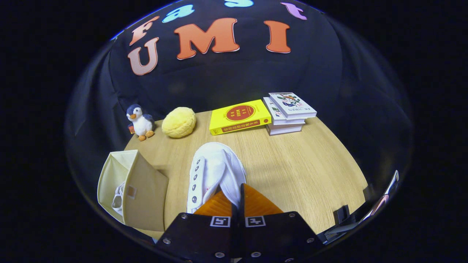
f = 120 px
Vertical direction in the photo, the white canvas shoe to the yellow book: up.
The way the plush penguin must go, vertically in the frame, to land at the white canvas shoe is down.
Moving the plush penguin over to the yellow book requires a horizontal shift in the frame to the right.
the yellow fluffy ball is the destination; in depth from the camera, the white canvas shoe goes farther
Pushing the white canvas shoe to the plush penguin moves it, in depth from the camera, farther
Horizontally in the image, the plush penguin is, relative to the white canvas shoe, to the left.
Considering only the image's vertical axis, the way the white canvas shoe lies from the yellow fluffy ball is down.
